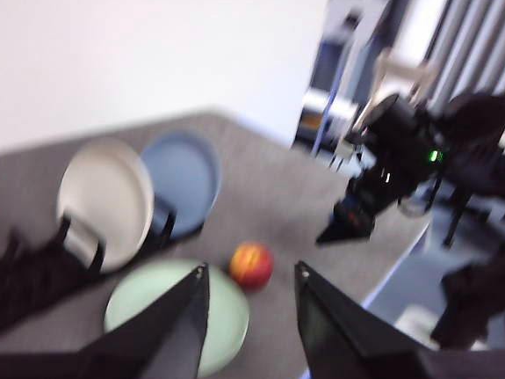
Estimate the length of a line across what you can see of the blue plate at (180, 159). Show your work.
Actual span ≈ 19.1 cm
Edge pixels: (176, 130), (191, 232)
Span in pixels = √((191 − 176)² + (232 − 130)²) = 103 px
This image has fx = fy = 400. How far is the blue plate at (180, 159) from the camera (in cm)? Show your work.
Depth = focal length × actual span / span in pixels = 400 × 19.1 / 103 = 74.2 cm
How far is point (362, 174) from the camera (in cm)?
59.3
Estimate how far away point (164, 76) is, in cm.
113.7
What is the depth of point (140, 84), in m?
1.088
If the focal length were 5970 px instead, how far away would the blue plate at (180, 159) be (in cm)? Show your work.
Depth = focal length × actual span / span in pixels = 5970 × 19.1 / 103 = 1107.1 cm
